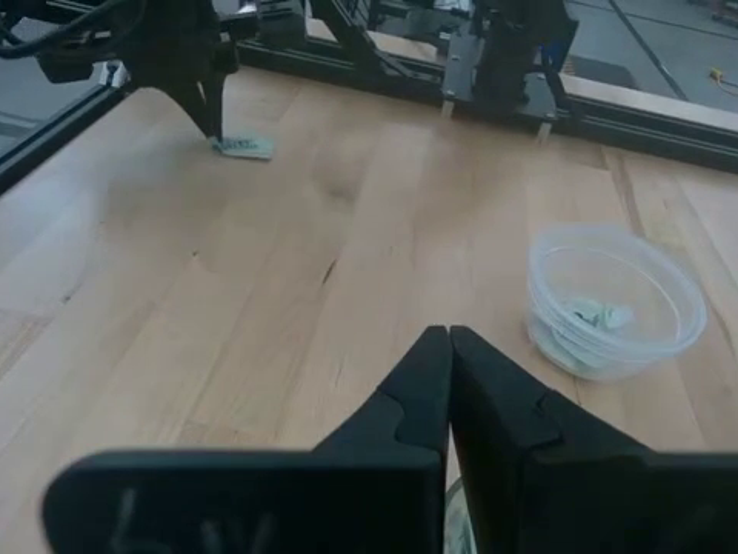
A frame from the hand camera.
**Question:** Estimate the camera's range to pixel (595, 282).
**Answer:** 0.34 metres.

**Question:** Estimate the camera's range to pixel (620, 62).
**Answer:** 3.10 metres.

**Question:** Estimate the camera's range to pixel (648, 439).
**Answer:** 0.27 metres.

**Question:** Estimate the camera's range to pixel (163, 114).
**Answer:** 0.46 metres.

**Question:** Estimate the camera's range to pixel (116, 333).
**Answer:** 0.28 metres.

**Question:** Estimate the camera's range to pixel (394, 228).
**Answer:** 0.38 metres.

